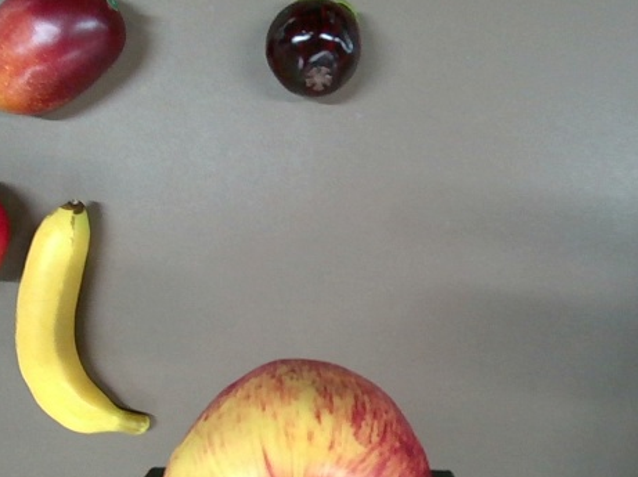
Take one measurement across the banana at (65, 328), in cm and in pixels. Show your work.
Real span: about 16.3 cm
Edge pixels: (36, 233), (96, 431)
Apparent span = sqrt((96 - 36)^2 + (431 - 233)^2) = 207 px
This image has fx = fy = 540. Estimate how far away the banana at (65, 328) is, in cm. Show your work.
Distance = focal length * real span / apparent span = 540 * 16.3 / 207 = 42.5 cm
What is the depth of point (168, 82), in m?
0.389
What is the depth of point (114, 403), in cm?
45.4
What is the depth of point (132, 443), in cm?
46.2
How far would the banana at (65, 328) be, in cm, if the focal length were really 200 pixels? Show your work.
Distance = focal length * real span / apparent span = 200 * 16.3 / 207 = 15.7 cm
